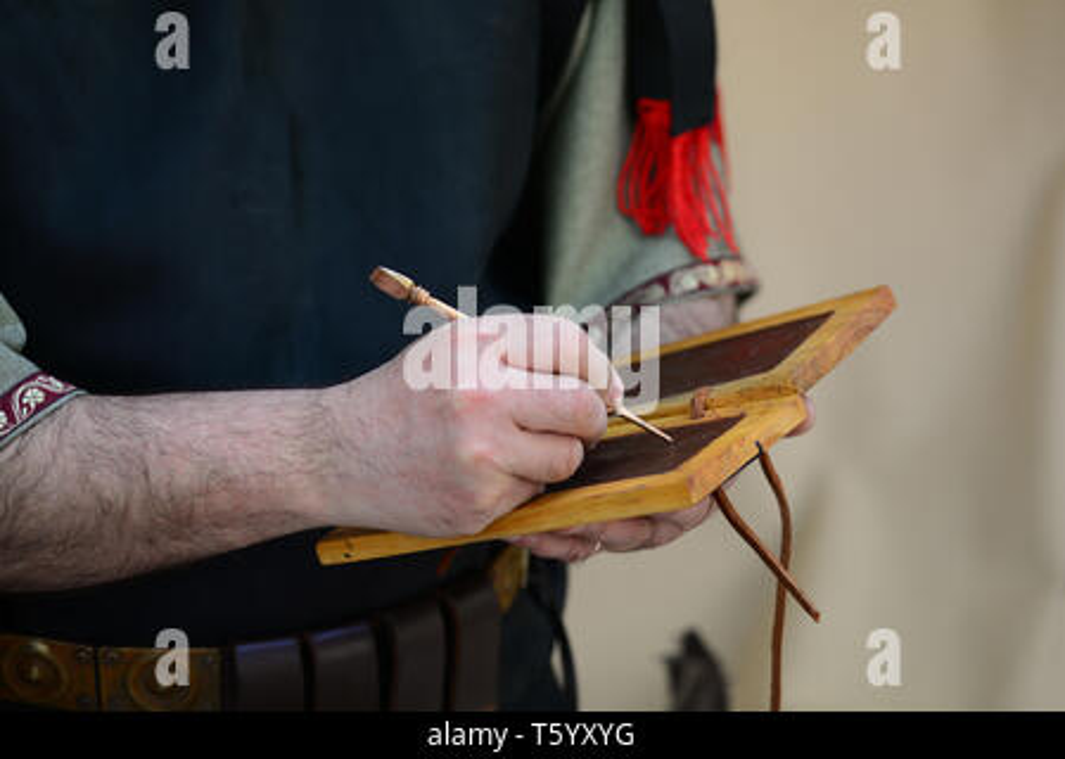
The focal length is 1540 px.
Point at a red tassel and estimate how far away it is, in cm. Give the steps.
Pixel: (674, 181)
Endpoints: (641, 98), (708, 259)
Size in pixels = sqrt((708 - 641)^2 + (259 - 98)^2) = 174 px
Physical size ≈ 8.7 cm
Distance = focal length * physical size / size in pixels = 1540 * 8.7 / 174 = 77.0 cm
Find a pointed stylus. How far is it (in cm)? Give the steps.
Pixel: (449, 311)
Endpoints: (373, 271), (672, 439)
Size in pixels = sqrt((672 - 373)^2 + (439 - 271)^2) = 343 px
Physical size ≈ 12.5 cm
Distance = focal length * physical size / size in pixels = 1540 * 12.5 / 343 = 56.1 cm
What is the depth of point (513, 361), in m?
0.55
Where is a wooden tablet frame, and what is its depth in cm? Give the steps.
Pixel: (722, 406)
Endpoints: (323, 563), (893, 307)
Size in pixels = sqrt((893 - 323)^2 + (563 - 307)^2) = 625 px
Physical size ≈ 23.8 cm
Distance = focal length * physical size / size in pixels = 1540 * 23.8 / 625 = 58.6 cm
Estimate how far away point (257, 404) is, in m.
0.60
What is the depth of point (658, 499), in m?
0.52
